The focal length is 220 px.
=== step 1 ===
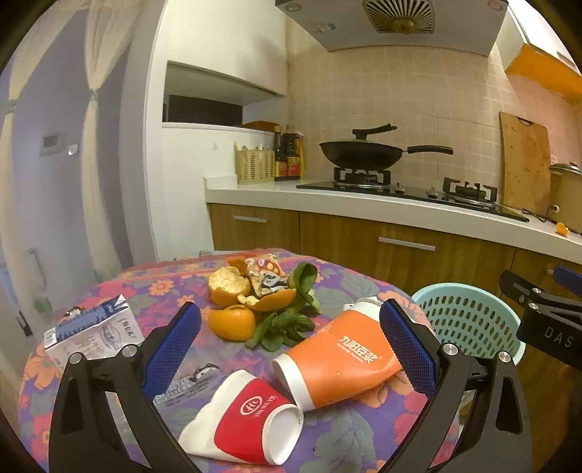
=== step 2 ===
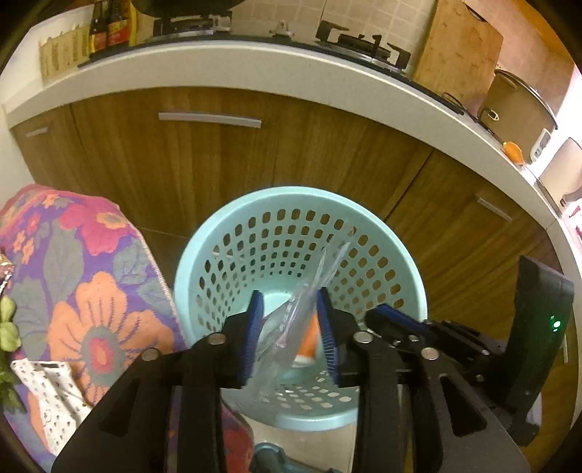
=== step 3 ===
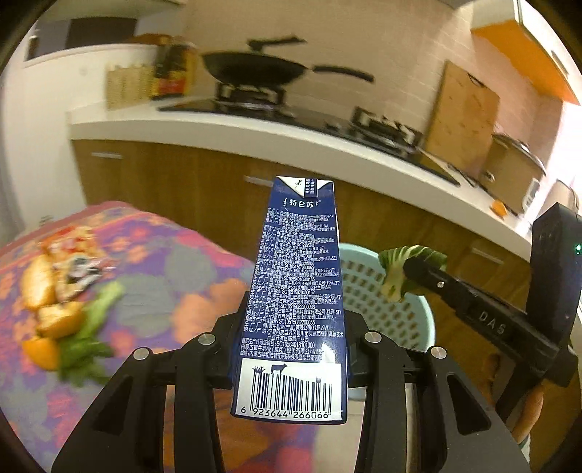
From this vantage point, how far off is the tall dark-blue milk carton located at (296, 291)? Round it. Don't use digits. Nine centimetres.
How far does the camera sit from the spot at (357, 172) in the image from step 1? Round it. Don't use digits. Seventy-seven centimetres.
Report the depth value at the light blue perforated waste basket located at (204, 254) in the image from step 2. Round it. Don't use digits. Twenty-two centimetres.
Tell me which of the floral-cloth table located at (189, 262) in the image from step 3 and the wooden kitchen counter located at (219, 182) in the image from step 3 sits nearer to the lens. The floral-cloth table.
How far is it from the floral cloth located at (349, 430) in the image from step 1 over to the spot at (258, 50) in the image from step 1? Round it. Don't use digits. One hundred thirty-two centimetres.
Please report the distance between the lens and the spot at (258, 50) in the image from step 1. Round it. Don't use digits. Eighty-one centimetres.
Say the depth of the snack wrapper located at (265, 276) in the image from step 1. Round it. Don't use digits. Thirty-three centimetres.
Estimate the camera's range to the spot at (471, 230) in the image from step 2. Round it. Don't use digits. Thirty-five centimetres.
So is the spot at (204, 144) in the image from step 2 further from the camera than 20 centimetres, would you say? Yes.
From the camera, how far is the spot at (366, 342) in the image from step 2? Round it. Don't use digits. Seven centimetres.
